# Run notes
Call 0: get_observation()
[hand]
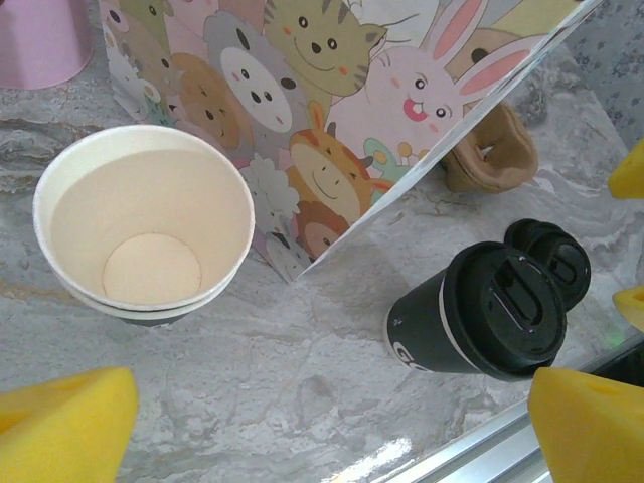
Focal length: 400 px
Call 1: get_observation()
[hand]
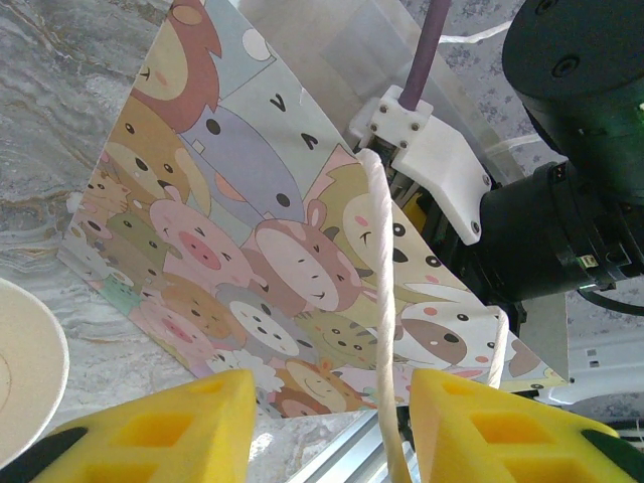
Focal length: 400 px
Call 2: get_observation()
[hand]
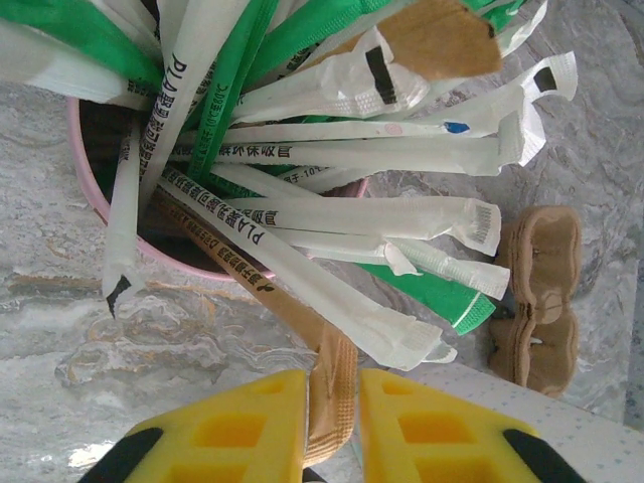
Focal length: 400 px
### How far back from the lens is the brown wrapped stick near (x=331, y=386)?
89 millimeters.

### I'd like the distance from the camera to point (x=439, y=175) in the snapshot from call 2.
396 millimeters.

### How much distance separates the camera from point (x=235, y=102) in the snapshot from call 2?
127 millimeters.

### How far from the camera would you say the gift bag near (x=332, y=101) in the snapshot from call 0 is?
174 millimeters.

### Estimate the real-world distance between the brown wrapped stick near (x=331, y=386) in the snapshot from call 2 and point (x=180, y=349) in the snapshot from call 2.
218 millimeters.

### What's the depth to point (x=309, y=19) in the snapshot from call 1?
190 millimeters.

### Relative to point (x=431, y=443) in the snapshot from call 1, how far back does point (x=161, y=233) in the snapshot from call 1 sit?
137 millimeters.

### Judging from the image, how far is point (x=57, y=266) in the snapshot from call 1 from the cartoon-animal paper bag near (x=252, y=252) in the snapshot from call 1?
200 millimeters.

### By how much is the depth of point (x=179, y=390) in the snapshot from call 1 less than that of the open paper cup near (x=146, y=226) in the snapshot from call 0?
181 millimeters.

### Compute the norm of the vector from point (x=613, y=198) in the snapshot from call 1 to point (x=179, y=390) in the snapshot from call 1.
148 millimeters.

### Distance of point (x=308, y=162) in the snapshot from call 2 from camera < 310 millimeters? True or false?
True.

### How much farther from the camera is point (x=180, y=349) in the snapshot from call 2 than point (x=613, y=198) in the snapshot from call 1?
140 millimeters.

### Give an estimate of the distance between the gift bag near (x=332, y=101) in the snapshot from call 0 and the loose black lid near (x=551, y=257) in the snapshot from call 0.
315 millimeters.

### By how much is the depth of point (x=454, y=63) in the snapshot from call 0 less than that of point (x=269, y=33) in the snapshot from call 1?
58 millimeters.

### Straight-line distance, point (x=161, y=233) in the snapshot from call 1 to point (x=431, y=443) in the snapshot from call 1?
180 millimeters.

